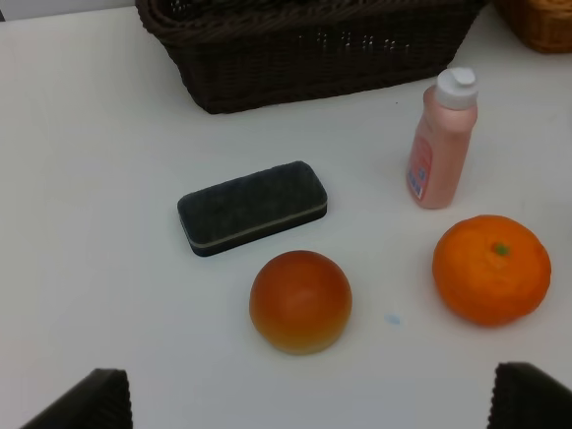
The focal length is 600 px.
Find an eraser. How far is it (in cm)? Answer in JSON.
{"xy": [252, 207], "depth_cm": 41.9}
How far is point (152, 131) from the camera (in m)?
0.494
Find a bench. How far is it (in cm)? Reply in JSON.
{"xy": [74, 148], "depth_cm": 47.9}
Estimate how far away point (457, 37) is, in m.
0.496
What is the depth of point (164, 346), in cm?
36.8
